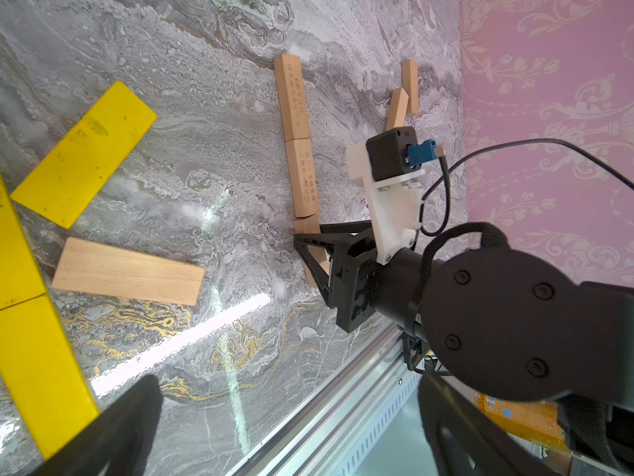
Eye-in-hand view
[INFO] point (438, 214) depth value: 57 cm.
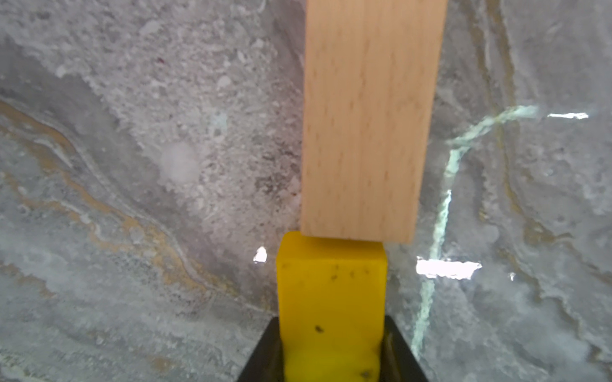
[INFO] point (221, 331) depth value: 11 cm.
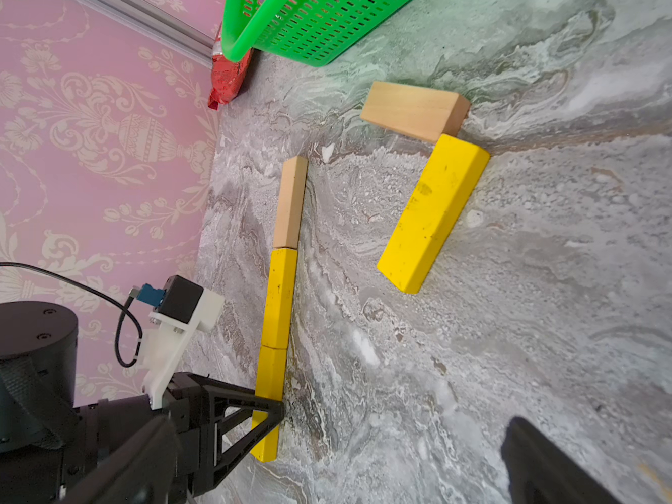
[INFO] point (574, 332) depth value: 15 cm.
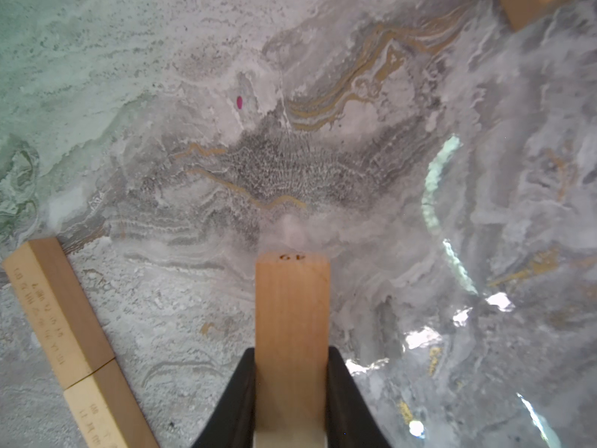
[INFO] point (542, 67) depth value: 10 cm.
